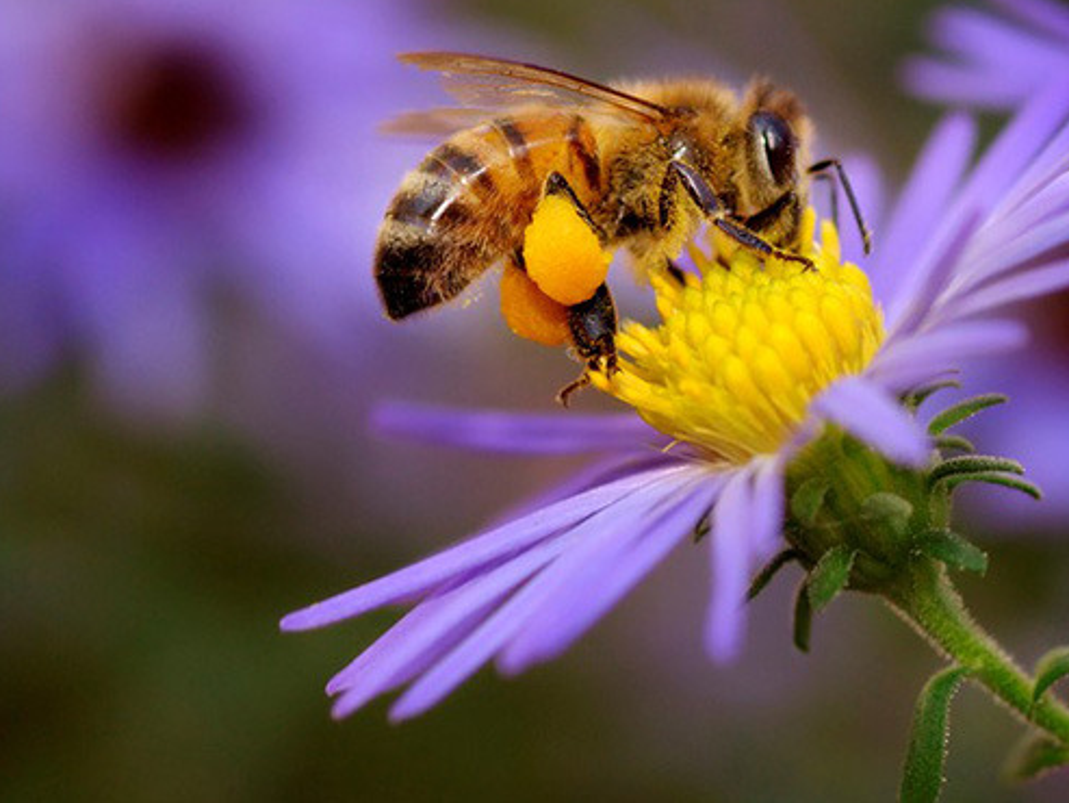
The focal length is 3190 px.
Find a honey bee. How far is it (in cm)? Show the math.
Position in the image: (597, 174)
Opposite edges: (393, 200), (835, 161)
Size in the image = sqrt((835 - 393)^2 + (200 - 161)^2) = 444 px
True size: about 1.4 cm
Distance = focal length * true size / size in the image = 3190 * 1.4 / 444 = 10.1 cm
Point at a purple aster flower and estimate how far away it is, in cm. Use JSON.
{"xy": [746, 398], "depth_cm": 8.9}
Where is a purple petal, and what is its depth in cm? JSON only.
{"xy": [512, 430], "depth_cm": 9.3}
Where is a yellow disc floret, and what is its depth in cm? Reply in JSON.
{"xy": [746, 346], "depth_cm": 9.0}
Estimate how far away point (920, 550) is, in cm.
8.2
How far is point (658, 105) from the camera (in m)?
0.10
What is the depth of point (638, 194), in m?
0.10
